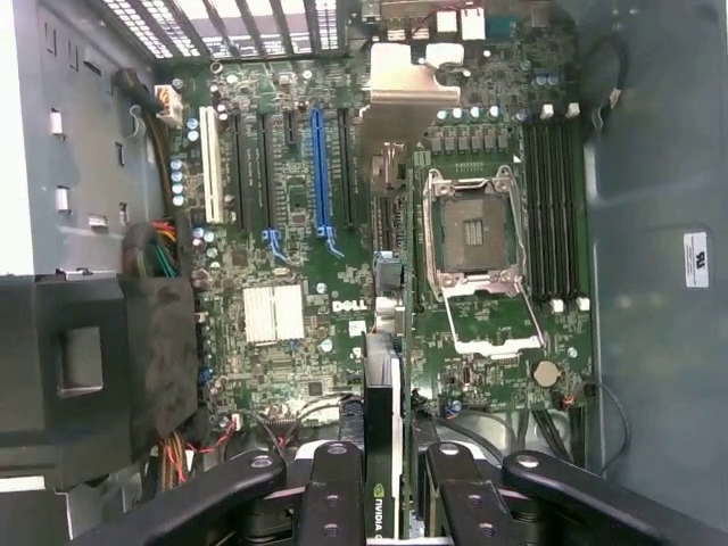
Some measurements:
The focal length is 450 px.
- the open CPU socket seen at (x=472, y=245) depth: 0.347 m
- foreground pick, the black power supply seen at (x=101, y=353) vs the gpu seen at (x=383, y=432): The gpu
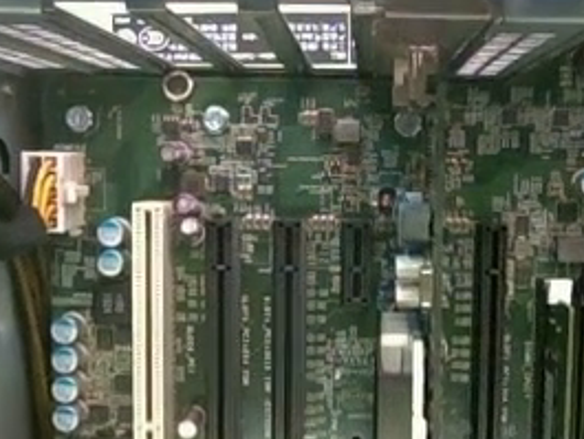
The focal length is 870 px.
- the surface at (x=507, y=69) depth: 0.233 m
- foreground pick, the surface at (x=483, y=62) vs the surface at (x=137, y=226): The surface at (x=483, y=62)
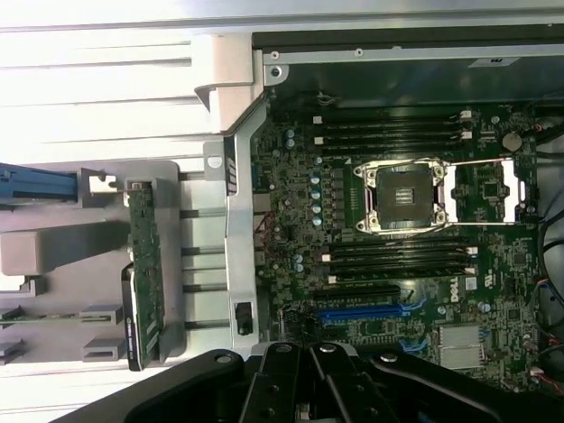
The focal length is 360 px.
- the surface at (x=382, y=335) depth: 0.366 m
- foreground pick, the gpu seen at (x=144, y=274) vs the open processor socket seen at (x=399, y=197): The gpu
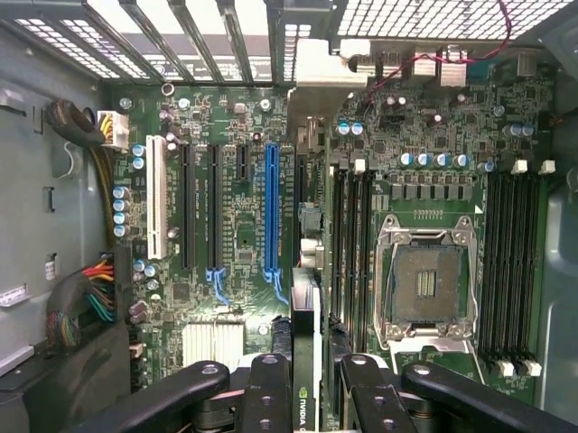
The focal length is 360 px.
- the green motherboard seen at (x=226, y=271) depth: 0.263 m
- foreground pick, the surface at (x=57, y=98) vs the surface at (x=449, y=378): The surface at (x=449, y=378)
